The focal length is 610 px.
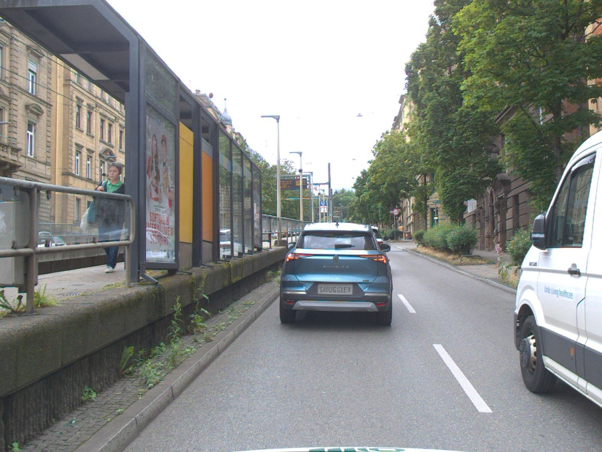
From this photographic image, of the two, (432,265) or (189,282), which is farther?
(432,265)

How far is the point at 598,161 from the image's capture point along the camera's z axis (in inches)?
185

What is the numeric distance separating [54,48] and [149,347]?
13.6 feet

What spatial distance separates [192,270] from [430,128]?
62.2ft

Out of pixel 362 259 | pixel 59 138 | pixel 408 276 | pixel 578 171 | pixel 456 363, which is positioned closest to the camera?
pixel 578 171

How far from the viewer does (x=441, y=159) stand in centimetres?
2599

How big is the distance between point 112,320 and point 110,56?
4726mm

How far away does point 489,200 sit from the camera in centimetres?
3281

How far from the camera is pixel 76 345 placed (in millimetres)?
4367

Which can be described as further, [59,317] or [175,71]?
[175,71]

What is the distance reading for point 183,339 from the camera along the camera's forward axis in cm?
654

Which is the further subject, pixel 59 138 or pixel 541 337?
pixel 59 138

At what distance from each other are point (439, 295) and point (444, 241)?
1384cm

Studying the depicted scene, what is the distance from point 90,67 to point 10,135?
3352 cm

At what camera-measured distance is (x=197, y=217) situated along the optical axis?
9.08 metres

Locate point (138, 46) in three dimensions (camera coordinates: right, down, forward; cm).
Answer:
(-174, -184, 660)

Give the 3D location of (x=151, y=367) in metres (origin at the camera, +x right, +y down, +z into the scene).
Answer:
(-1.42, 1.28, 5.84)

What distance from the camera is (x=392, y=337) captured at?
27.7 ft

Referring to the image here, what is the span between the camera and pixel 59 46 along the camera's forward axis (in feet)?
26.0

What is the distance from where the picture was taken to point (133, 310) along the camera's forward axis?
220 inches

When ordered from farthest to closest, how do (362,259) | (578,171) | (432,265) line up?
1. (432,265)
2. (362,259)
3. (578,171)

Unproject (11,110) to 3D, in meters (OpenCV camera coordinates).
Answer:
(-18.05, -6.87, 38.62)

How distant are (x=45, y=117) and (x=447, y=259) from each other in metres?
30.5
